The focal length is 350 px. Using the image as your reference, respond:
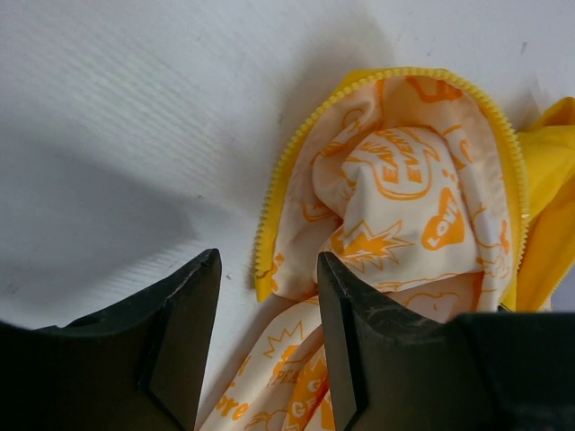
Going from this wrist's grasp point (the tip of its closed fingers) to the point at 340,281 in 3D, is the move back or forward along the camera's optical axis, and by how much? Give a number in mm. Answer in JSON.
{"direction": "back", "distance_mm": 42}

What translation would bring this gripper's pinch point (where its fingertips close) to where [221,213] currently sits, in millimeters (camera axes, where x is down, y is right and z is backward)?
(-19, -22, -14)

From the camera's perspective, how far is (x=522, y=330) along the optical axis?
0.034 m

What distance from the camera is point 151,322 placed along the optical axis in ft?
0.252

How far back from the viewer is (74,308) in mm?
135

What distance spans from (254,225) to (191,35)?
0.089 m

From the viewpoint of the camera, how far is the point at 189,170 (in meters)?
0.145

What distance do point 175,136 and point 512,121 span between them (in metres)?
0.328

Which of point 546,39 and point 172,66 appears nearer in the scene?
point 172,66

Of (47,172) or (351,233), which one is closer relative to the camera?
(47,172)

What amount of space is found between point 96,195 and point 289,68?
0.318 ft

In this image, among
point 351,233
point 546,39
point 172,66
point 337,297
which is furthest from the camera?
point 546,39

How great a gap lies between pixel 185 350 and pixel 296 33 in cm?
13.4

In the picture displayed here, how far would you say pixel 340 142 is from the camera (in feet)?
0.566

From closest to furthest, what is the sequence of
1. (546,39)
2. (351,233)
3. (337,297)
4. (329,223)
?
(337,297)
(351,233)
(329,223)
(546,39)

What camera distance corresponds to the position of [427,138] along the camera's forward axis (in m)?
0.169

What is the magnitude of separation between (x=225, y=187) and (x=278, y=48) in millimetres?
64

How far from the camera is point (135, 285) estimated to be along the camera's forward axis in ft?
0.487

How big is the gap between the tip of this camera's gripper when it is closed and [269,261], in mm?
35

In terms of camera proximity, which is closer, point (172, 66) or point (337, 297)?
point (337, 297)

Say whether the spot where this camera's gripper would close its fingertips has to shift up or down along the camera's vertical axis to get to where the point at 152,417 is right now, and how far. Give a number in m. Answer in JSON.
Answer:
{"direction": "down", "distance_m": 0.028}

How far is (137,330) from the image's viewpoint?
0.228 ft

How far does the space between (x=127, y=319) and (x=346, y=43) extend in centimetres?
15.8

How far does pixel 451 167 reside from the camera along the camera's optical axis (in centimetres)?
16.9

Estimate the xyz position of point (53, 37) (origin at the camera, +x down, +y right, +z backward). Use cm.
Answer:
(-5.4, -6.7, -10.3)

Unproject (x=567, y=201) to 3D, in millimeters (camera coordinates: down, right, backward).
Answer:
(-17, 274, -334)

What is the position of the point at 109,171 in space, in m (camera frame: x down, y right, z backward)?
(-0.017, -0.062, -0.126)
